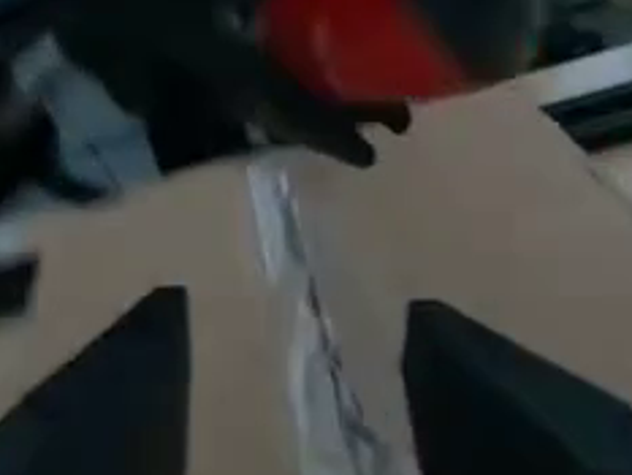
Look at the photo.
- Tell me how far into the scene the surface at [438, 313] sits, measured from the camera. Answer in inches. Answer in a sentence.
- The camera sees the surface at [438, 313] at a depth of 4.1 inches.
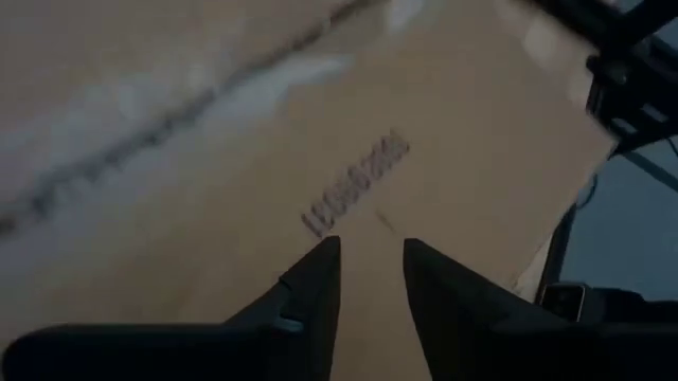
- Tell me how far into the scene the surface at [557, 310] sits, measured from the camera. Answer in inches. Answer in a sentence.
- The camera sees the surface at [557, 310] at a depth of 12.6 inches.
